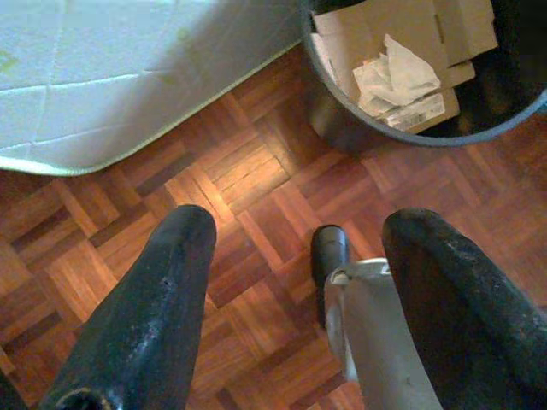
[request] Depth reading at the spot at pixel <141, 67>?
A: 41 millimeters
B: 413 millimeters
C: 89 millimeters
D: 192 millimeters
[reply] B
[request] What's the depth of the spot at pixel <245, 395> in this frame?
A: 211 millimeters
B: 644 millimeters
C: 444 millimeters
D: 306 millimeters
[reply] B
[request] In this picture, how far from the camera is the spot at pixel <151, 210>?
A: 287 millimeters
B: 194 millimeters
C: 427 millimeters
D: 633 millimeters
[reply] D
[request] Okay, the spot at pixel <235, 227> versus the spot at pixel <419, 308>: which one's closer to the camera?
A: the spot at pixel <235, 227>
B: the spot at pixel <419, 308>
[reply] B
